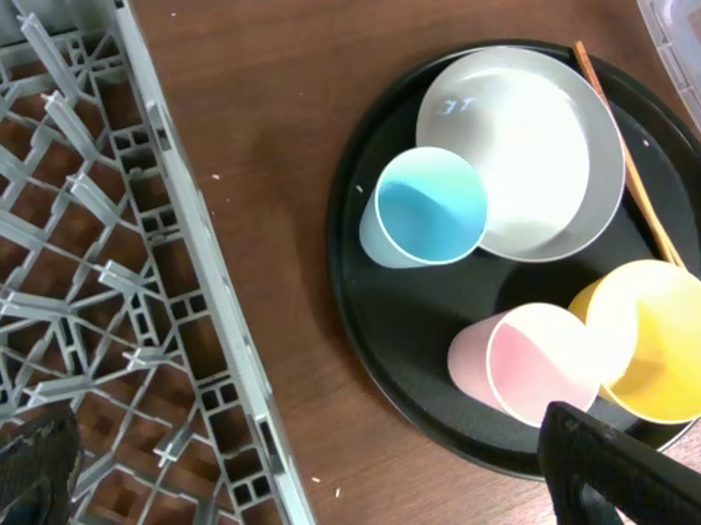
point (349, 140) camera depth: 38 centimetres
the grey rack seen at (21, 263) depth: 32 centimetres
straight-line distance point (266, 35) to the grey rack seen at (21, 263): 27 centimetres
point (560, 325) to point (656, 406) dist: 13 centimetres
